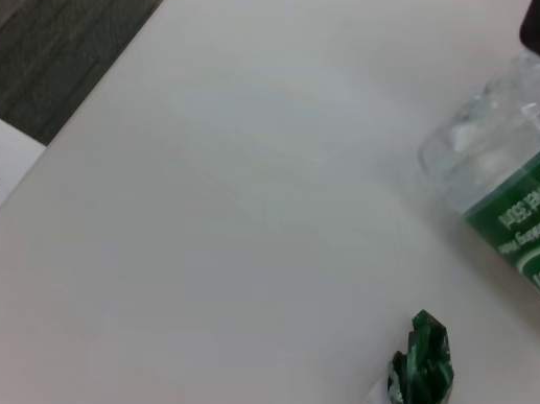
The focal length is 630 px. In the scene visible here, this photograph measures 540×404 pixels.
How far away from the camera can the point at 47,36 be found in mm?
1131

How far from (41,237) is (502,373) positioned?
0.534 feet

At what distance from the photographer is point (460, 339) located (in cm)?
22.2

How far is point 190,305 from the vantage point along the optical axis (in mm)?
212

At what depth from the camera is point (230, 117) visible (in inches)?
9.30

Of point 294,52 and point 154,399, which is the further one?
point 294,52

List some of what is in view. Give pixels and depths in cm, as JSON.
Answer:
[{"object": "bottle", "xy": [518, 216], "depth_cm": 19.5}]

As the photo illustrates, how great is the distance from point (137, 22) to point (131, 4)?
0.039 metres

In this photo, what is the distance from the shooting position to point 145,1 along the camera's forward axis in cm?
118.2

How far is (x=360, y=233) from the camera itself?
22.9 centimetres

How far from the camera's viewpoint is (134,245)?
216 mm

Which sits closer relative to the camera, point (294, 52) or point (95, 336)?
point (95, 336)

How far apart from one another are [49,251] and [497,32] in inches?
7.79

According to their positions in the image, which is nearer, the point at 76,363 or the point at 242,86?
the point at 76,363

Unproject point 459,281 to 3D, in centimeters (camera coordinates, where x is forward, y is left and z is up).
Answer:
(22.9, -6.7, -2.8)

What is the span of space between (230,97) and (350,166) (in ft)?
0.172

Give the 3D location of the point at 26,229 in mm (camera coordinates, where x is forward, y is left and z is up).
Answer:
(213, 82, -9)

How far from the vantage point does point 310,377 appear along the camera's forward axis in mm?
210
